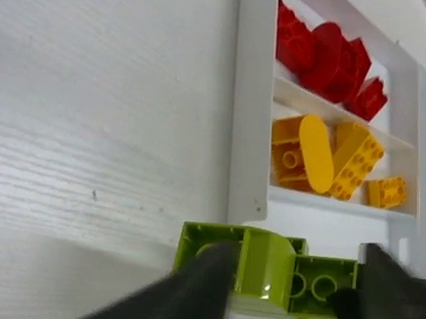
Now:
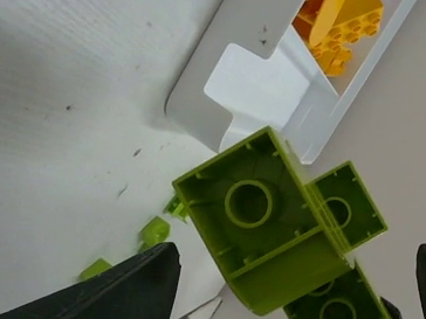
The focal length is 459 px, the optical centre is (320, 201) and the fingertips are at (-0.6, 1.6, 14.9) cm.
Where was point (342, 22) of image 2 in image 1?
[346, 163]
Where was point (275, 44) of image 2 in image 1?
[267, 206]
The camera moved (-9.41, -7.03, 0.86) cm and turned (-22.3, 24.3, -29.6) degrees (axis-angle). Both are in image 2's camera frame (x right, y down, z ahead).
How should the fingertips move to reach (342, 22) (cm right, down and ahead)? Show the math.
Same point in image 1: (346, 163)
Lens distortion: small
With the camera's turn undone = (346, 163) rotated by (22.3, -24.3, 29.6) degrees = (213, -69)
Disparity in x = 213 - 342 = -129 px
Pixels from centre = 213 - 320 = -107 px
Depth = (focal length * move right - pixels from centre * move ahead) / disparity = (459 * (-9.41) - (-107) * 0.86) / (-129) = (-4319.19 - (-92.02)) / (-129) = -4227.17 / (-129) = 32.8 cm
Right of the camera = (x - centre x) * depth / focal length = (342 - 320) * 32.8 / 459 = 1.6 cm
Down from the camera = (y - centre y) * depth / focal length = (22 - 201) * 32.8 / 459 = -12.8 cm
From the fingertips = (right, down, depth) - fingertips = (1.6, -12.8, 32.8) - (-0.6, 1.6, 14.9) = (2.2, -14.4, 17.9) cm
Between the fingers? no
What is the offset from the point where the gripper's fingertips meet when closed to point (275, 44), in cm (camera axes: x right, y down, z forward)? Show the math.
Same point in image 1: (267, 206)
Lens distortion: small
With the camera's turn undone = (267, 206) rotated by (22.3, -24.3, 29.6) degrees = (97, -85)
Disparity in x = 97 - 275 = -178 px
Pixels from centre = 97 - 320 = -223 px
Depth = (focal length * move right - pixels from centre * move ahead) / disparity = (459 * (-9.41) - (-223) * 0.86) / (-178) = (-4319.19 - (-191.78)) / (-178) = -4127.41 / (-178) = 23.2 cm
Right of the camera = (x - centre x) * depth / focal length = (275 - 320) * 23.2 / 459 = -2.3 cm
Down from the camera = (y - centre y) * depth / focal length = (44 - 201) * 23.2 / 459 = -7.9 cm
From the fingertips = (right, down, depth) - fingertips = (-2.3, -7.9, 23.2) - (-0.6, 1.6, 14.9) = (-1.7, -9.5, 8.3) cm
Between the fingers? no
